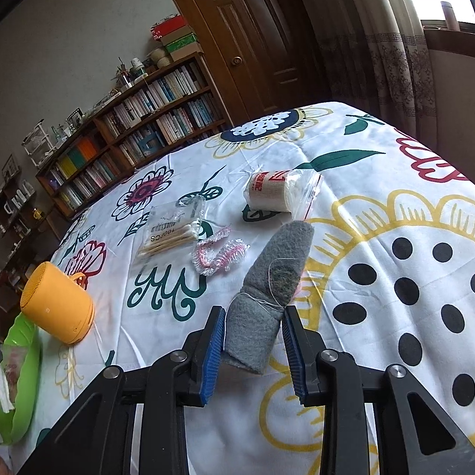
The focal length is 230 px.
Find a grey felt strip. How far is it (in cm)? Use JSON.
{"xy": [251, 322], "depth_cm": 11.0}
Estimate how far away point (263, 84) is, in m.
1.334
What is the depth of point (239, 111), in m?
1.437
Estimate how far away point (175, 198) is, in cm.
30.8
